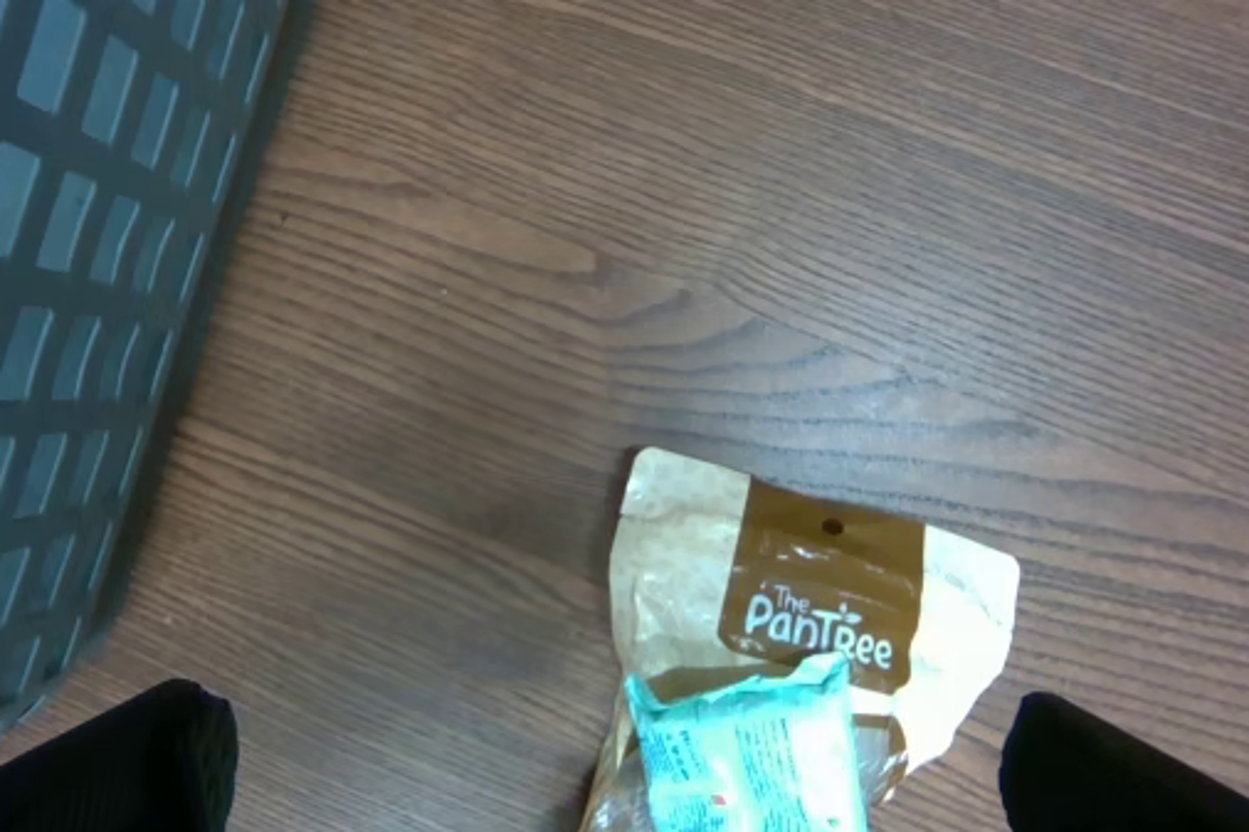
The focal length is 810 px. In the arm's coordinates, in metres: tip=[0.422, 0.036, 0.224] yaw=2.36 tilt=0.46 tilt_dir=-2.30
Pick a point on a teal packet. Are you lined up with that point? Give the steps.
Teal packet: pixel (749, 754)
Spot straight below the gripper: (619, 538)
Offset right in the image ≈ 0.044 m
Offset up in the image ≈ -0.068 m
Image right, in the arm's axes = (cos(yaw), sin(yaw)) = (cos(2.36), sin(2.36)) = (-0.710, 0.704)
Image up, in the arm's axes = (-sin(yaw), cos(yaw)) = (-0.704, -0.710)
Move = offset right · image right + offset up · image up = 0.044 · (-0.710, 0.704) + (-0.068) · (-0.704, -0.710) = (0.017, 0.079) m
New position = tip + move = (0.422, 0.036) + (0.017, 0.079) = (0.439, 0.115) m
Distance to move = √(0.017² + 0.079²) = 0.081 m
Lined up (within 0.02 m)? 0.081 ≥ 0.02, so no
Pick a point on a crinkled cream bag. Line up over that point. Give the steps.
Crinkled cream bag: pixel (766, 576)
Spot straight below the gripper: (619, 538)
Offset right in the image ≈ 0.052 m
Offset up in the image ≈ -0.012 m
Image right, in the arm's axes = (cos(yaw), sin(yaw)) = (cos(2.36), sin(2.36)) = (-0.710, 0.704)
Image up, in the arm's axes = (-sin(yaw), cos(yaw)) = (-0.704, -0.710)
Move = offset right · image right + offset up · image up = 0.052 · (-0.710, 0.704) + (-0.012) · (-0.704, -0.710) = (-0.028, 0.045) m
New position = tip + move = (0.422, 0.036) + (-0.028, 0.045) = (0.394, 0.081) m
Distance to move = √((-0.028)² + 0.045²) = 0.053 m
Lined up already (within 0.02 m)? 0.053 ≥ 0.02, so no
